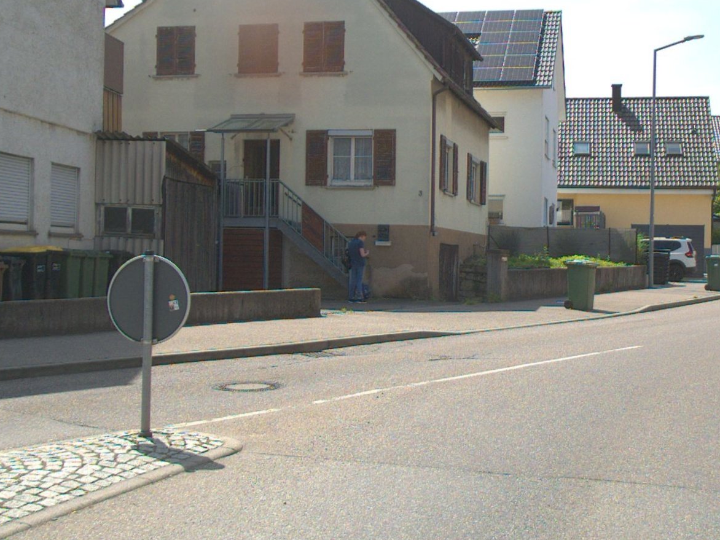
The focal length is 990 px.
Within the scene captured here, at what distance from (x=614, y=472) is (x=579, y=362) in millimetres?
5362

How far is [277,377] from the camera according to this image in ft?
36.0

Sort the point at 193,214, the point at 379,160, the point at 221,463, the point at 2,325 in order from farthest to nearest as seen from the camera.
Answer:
the point at 379,160 > the point at 193,214 > the point at 2,325 > the point at 221,463

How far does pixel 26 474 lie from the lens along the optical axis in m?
5.92

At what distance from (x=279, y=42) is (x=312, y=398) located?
17.3 meters

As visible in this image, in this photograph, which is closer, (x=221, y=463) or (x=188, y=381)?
(x=221, y=463)

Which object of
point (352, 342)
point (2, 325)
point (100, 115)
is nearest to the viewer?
point (2, 325)

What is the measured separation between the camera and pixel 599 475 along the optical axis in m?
6.43

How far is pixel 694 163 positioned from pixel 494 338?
114 feet

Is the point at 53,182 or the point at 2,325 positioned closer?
the point at 2,325

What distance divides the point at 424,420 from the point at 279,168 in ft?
70.1

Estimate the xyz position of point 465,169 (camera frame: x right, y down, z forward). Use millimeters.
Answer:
(3090, -2801, 28774)

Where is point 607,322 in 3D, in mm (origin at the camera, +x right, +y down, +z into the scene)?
(4894, 989, 19294)

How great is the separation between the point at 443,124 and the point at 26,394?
17.1m

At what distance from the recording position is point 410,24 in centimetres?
2703

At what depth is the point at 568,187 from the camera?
46.7 metres

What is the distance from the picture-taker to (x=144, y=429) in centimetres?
756

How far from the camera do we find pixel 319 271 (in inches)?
989

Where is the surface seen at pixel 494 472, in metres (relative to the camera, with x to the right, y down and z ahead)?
(0.87, 1.25, 6.43)

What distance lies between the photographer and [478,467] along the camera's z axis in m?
6.63

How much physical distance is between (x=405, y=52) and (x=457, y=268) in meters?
6.28

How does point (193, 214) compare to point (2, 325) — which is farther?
point (193, 214)

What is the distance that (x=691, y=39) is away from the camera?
3109 cm
